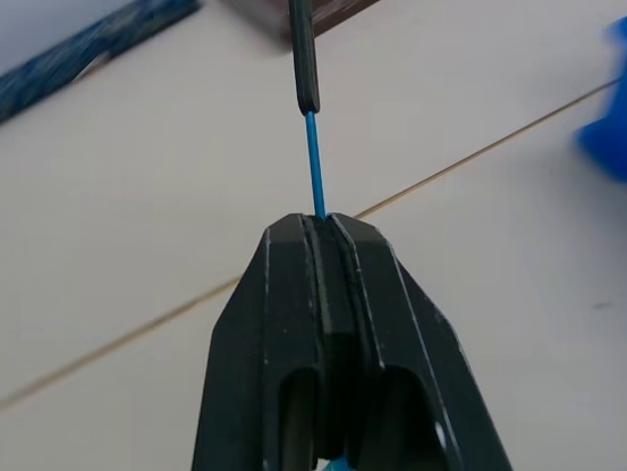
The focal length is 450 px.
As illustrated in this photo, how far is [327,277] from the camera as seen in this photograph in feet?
0.23

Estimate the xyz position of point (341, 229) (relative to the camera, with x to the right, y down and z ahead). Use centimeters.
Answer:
(0.5, -0.1, 7.7)

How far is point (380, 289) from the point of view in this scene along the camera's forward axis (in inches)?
2.58

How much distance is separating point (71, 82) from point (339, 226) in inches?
23.58

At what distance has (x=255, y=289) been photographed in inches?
2.70

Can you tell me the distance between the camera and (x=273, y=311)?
63 mm

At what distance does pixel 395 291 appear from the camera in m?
0.07

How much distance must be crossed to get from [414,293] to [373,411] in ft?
0.06

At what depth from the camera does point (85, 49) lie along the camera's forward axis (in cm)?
54.7

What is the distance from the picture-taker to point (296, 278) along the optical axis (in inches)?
2.67

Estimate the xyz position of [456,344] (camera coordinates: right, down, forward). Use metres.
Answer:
(0.020, 0.015, 0.062)

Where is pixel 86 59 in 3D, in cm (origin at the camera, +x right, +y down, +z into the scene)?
(-29.1, -22.5, 54.9)

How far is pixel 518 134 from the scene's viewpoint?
26.8cm

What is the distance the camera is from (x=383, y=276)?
68 mm
